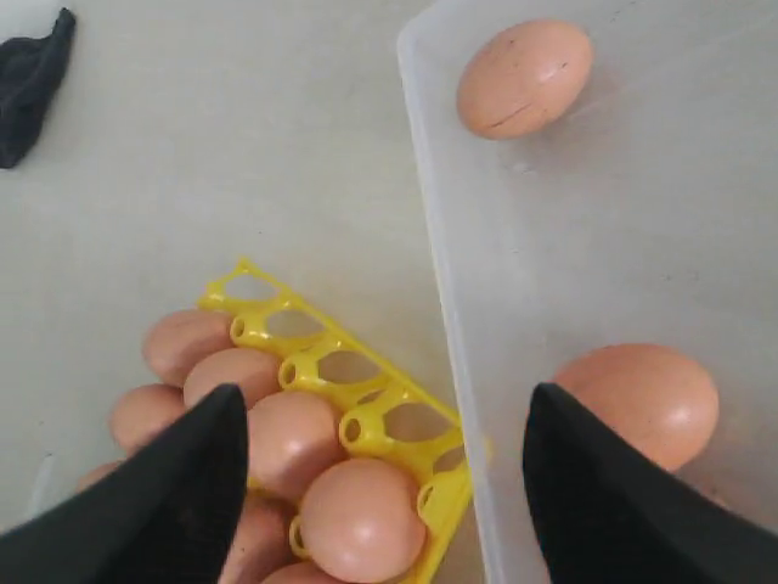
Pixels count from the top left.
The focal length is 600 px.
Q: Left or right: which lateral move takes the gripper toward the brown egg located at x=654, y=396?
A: right
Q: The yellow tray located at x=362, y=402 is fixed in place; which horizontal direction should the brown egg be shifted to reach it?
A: left
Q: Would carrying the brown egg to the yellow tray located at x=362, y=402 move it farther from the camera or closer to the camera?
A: farther
